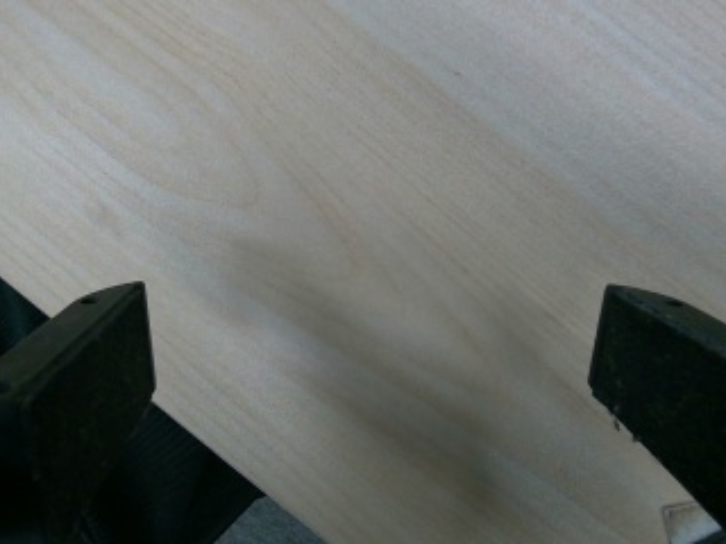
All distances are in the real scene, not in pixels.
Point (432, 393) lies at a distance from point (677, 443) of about 5.6 cm.
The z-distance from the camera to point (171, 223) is 12.4 cm.
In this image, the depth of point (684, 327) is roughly 7.5 cm.
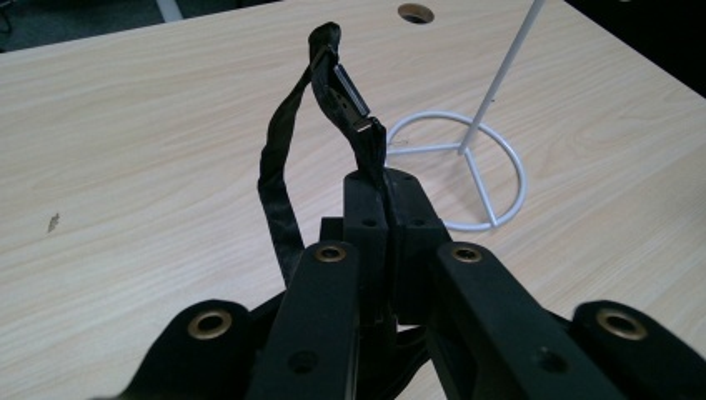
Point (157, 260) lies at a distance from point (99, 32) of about 163.0 cm.
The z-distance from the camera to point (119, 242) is 26.5 cm.
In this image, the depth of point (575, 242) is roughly 31.3 cm.
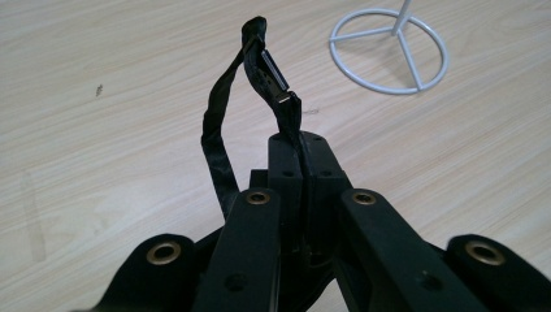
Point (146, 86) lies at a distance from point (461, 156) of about 33.3 cm.
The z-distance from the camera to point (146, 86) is 30.4 cm.
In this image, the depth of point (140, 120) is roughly 28.5 cm.
